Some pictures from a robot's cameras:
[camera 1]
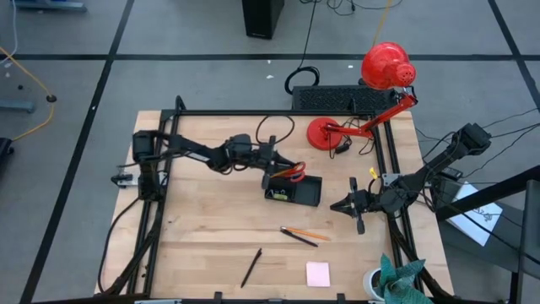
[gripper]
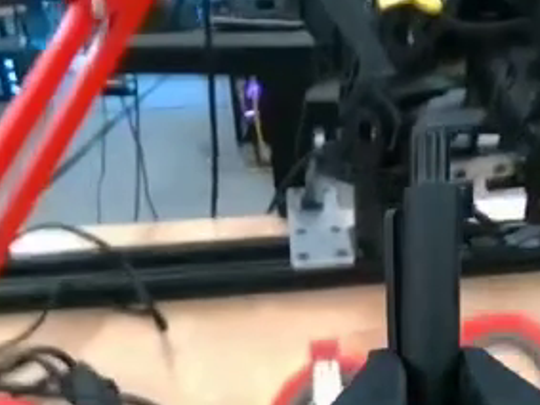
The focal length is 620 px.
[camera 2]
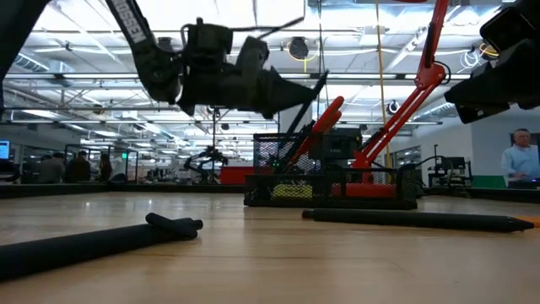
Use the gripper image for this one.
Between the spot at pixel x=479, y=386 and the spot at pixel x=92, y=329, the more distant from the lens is the spot at pixel x=92, y=329.
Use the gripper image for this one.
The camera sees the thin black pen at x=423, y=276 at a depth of 96 millimetres.
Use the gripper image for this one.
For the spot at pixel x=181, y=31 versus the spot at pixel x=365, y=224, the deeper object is the spot at pixel x=181, y=31.
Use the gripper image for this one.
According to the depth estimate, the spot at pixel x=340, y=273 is 484 millimetres from the camera.
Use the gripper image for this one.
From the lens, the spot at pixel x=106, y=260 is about 532 millimetres away.
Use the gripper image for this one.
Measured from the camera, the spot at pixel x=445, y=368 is 92 millimetres away.
